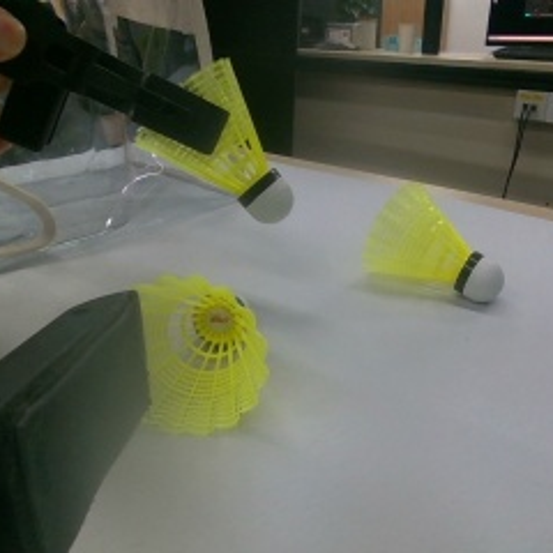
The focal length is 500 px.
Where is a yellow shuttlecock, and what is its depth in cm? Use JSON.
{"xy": [203, 339], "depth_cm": 23.5}
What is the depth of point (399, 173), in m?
1.73
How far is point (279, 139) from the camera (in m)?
1.46
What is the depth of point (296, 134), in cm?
188.7
